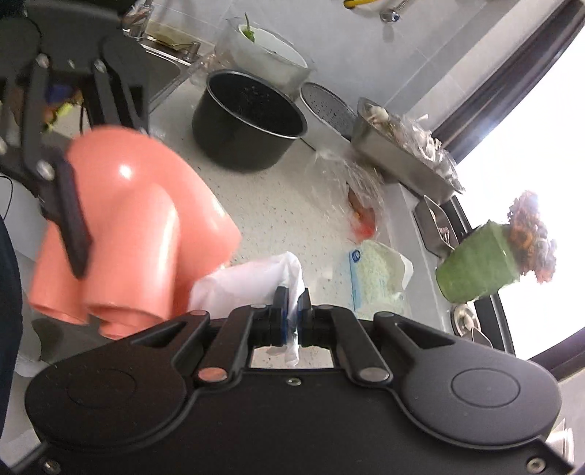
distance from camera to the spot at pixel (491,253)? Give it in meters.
0.336 m

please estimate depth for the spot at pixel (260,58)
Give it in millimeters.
529 mm

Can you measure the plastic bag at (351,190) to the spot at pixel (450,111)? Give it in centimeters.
44.2 cm

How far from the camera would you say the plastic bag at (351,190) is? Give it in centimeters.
59.5 cm

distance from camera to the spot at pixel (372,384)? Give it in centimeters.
5.3 cm

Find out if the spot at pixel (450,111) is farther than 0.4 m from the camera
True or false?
true

